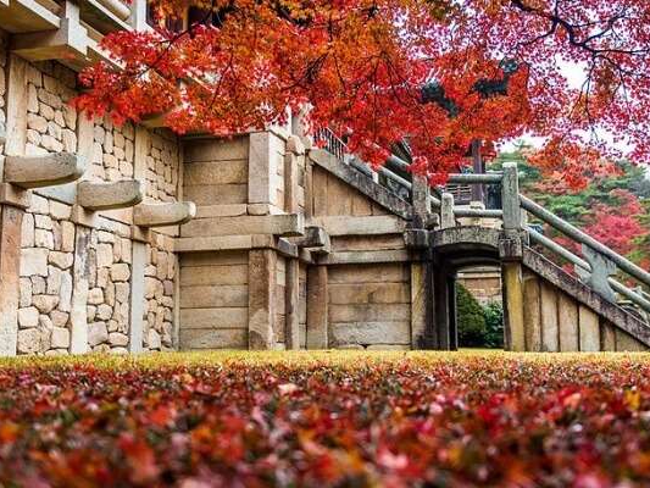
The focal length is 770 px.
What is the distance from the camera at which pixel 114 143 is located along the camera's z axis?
10.5 meters

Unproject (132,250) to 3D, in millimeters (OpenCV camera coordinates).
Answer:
(-2675, 93, 10633)

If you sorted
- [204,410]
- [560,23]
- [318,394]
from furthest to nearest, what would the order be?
[560,23]
[318,394]
[204,410]

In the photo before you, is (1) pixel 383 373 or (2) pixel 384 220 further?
(2) pixel 384 220

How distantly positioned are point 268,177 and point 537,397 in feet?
30.6

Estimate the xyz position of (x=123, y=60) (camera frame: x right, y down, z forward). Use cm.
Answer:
(-220, -200, 836)

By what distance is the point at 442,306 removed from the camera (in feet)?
43.7

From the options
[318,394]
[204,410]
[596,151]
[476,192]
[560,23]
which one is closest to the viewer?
[204,410]

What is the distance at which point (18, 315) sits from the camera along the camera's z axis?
27.0 feet

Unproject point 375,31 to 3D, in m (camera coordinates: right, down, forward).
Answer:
(0.47, -2.01, 7.29)

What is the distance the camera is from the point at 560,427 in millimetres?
1927

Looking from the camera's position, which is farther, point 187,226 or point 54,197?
point 187,226

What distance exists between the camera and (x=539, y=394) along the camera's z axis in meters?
2.83

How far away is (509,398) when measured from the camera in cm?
259

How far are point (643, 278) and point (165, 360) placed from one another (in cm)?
745

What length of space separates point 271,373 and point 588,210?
27.1 m

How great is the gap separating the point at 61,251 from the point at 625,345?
763 cm

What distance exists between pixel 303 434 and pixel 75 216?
8180 mm

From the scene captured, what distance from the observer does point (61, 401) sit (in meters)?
2.47

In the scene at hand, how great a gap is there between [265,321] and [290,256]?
1.27 metres

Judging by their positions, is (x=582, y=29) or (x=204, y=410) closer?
(x=204, y=410)

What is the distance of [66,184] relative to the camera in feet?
29.9

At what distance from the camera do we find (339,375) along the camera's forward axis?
4.28m
